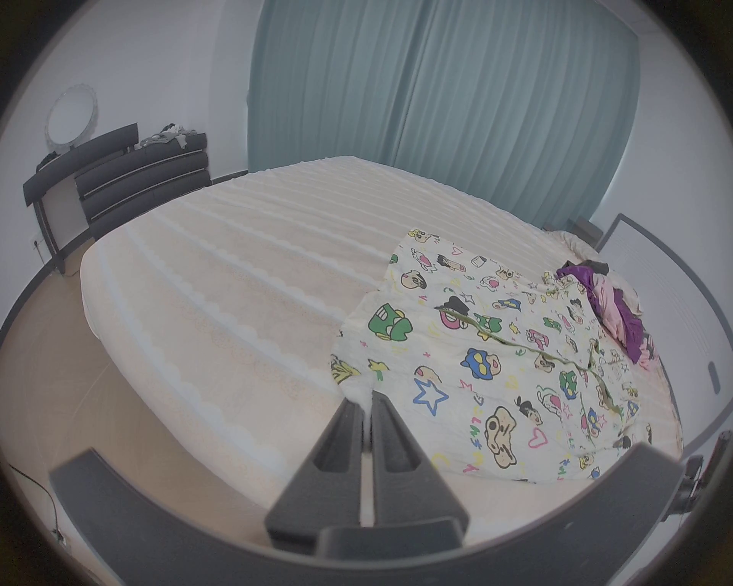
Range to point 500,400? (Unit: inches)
6.2 in
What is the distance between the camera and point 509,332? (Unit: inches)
9.6 in
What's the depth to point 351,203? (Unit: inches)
18.9 in
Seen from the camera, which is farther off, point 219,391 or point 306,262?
Point 306,262
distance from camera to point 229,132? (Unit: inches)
51.4 in
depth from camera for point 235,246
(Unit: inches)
10.6 in
